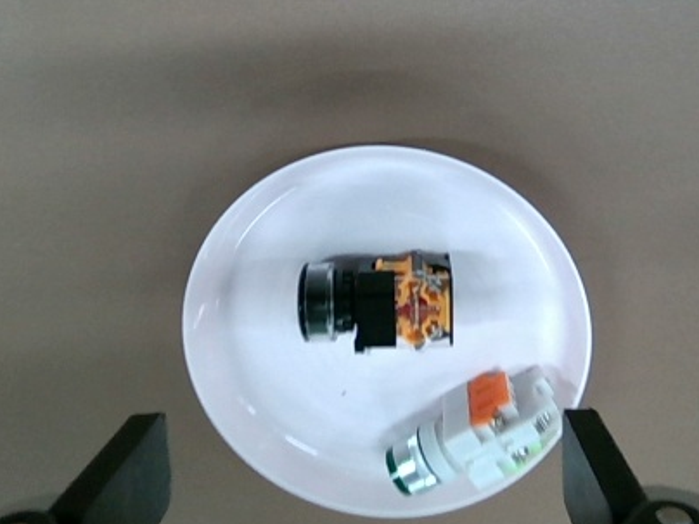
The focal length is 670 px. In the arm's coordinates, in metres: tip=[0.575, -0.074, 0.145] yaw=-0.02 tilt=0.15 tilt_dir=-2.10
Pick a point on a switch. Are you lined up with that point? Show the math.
Switch: pixel (379, 301)
Where the gripper would land: (404, 233)
Error right in the image ≈ -0.010 m
Error up in the image ≈ -0.020 m
Image right, in the arm's axes = (cos(yaw), sin(yaw)) = (cos(-0.02), sin(-0.02)) = (1.000, -0.020)
Image up, in the arm's axes = (-sin(yaw), cos(yaw)) = (0.020, 1.000)
Move = error right × image right + error up × image up = -0.010 × (1.000, -0.020) + (-0.020) × (0.020, 1.000) = (-0.010, -0.020) m
New position = tip + move = (0.575, -0.074) + (-0.010, -0.020) = (0.565, -0.094) m
Distance to move = √((-0.010)² + (-0.020)²) = 0.022 m
Lined up (within 0.02 m)? 0.022 ≥ 0.02, so no
